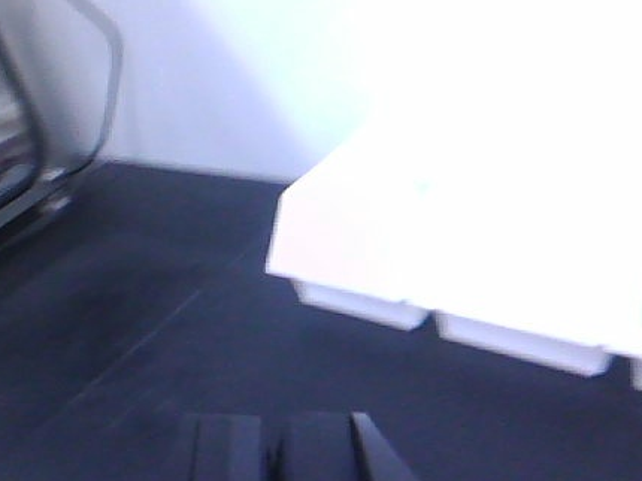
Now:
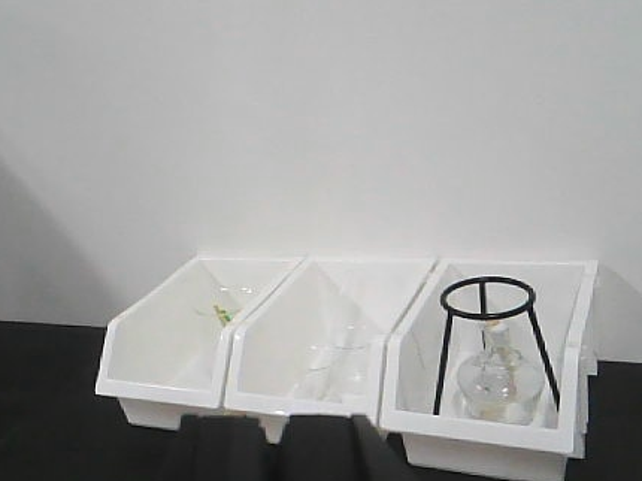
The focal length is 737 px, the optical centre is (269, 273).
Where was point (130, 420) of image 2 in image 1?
[308, 297]
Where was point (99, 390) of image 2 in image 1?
[268, 269]
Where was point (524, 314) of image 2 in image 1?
out of view
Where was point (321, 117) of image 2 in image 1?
out of view
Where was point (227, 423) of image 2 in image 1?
on the gripper
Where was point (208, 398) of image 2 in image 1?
[392, 287]
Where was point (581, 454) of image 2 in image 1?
out of view
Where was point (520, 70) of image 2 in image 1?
out of view
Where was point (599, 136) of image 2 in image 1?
out of view
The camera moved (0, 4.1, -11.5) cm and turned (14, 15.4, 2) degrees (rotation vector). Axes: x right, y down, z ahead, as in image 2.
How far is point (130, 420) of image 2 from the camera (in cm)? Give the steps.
Match in image 1: (308, 297)
Lens distortion: small
With the camera's turn undone = (308, 297) rotated by (-14, -15.4, -2) degrees = (108, 488)
Parallax in y = 488 - 420 = 68 px
Pixels from centre = 488 - 273 = 215 px
Depth = (focal length * move down - pixels from centre * move ahead) / parallax = (737 * 4.1 - 215 * (-11.5)) / 68 = (3021.7 - (-2472.5)) / 68 = 5494.2 / 68 = 80.8 cm
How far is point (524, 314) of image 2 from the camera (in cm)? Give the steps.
Match in image 1: out of view, so can't triangulate
Estimated depth: about 64.0 cm
